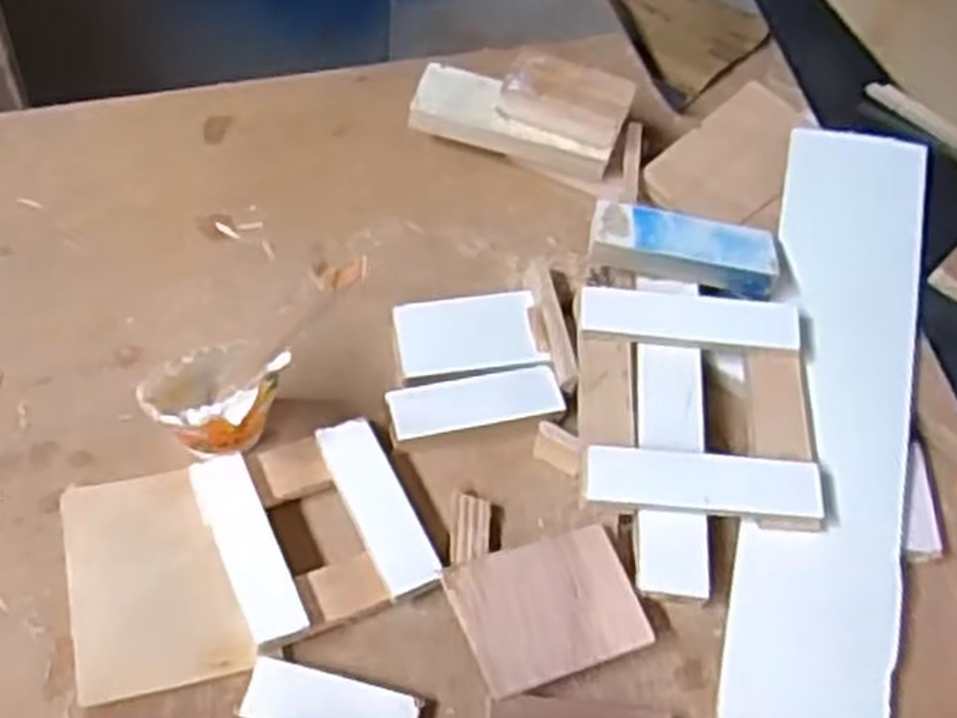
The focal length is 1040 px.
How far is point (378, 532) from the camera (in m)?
0.48
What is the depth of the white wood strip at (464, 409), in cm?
52.8
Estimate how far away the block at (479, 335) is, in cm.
54.9
